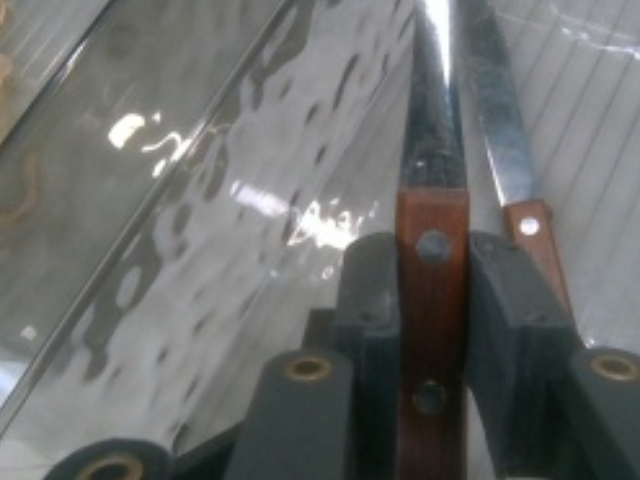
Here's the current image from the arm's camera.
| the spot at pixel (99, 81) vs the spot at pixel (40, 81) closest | the spot at pixel (99, 81) |
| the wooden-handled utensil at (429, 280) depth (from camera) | 8.3 centimetres |
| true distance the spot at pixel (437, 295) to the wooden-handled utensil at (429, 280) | 0.3 centimetres |
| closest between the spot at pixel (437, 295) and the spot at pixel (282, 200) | the spot at pixel (437, 295) |
